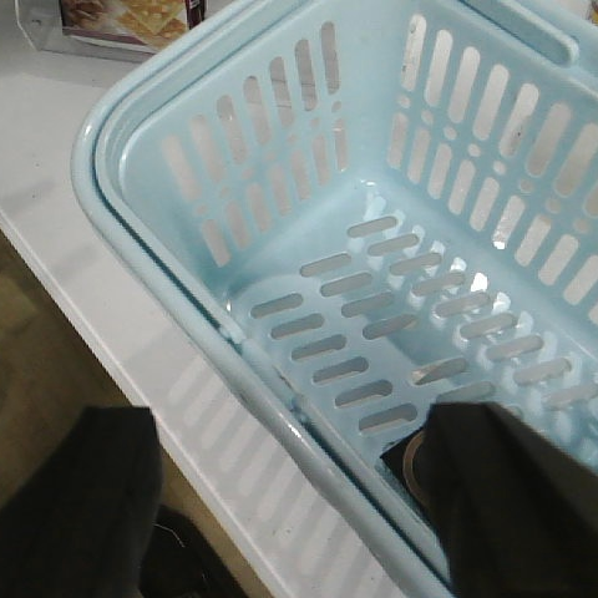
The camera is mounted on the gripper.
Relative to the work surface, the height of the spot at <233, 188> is 9.0 centimeters.
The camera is 40.3 centimeters above the work surface.
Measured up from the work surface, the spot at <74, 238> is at 0.0 centimeters.
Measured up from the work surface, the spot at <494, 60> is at 15.5 centimeters.
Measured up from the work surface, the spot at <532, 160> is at 11.2 centimeters.
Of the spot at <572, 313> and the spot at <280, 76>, the spot at <280, 76> is higher.
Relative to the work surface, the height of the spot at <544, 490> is 31.3 centimeters.
